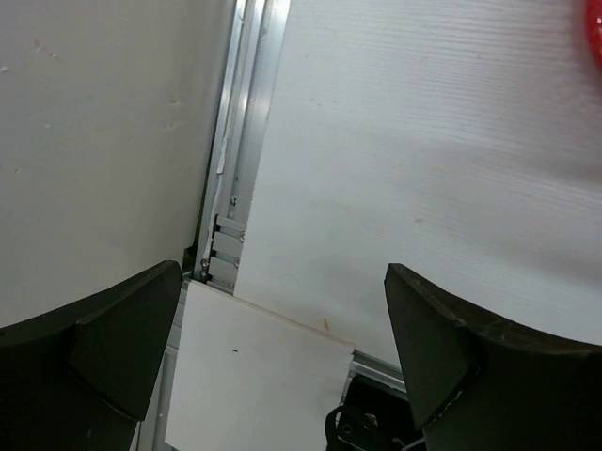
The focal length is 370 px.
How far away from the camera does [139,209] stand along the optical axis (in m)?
0.356

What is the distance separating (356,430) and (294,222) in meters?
0.209

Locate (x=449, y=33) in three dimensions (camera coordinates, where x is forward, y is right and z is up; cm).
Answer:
(27.6, 11.7, 14.8)

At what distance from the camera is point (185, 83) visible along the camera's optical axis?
36.0 centimetres

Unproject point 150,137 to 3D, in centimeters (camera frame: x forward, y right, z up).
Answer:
(34.0, -13.2, 8.4)

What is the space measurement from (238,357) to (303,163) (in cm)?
21.5

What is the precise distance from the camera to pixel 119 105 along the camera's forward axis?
296mm

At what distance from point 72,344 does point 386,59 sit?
0.296m

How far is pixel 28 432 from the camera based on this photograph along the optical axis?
71mm

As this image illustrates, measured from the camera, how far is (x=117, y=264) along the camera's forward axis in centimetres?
35.2

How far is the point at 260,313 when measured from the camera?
373 millimetres

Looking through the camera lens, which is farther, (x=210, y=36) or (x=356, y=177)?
(x=210, y=36)

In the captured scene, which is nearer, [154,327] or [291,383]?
[154,327]

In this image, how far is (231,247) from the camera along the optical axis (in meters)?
0.400

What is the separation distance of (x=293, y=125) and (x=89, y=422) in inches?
11.35

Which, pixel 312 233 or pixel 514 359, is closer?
pixel 514 359

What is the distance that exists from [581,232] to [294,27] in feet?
0.916

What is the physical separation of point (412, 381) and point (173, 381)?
0.399 meters

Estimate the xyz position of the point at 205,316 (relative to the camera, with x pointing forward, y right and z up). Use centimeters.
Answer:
(39.9, -9.6, -9.4)

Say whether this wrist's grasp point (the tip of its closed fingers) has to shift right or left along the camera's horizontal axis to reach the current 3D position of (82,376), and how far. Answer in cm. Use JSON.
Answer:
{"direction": "left", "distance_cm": 4.4}

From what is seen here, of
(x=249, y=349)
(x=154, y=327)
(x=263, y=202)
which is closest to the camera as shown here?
(x=154, y=327)

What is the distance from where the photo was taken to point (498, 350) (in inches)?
2.58

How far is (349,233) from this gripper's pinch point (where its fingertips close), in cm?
18.9

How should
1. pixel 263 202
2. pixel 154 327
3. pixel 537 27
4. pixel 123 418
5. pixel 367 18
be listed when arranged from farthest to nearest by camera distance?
pixel 263 202, pixel 367 18, pixel 537 27, pixel 154 327, pixel 123 418

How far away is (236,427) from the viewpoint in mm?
407

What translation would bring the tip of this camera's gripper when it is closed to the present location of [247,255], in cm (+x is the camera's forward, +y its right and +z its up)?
(22.5, -4.1, -1.0)

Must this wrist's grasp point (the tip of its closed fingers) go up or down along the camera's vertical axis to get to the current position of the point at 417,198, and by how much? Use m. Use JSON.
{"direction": "up", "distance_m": 0.042}
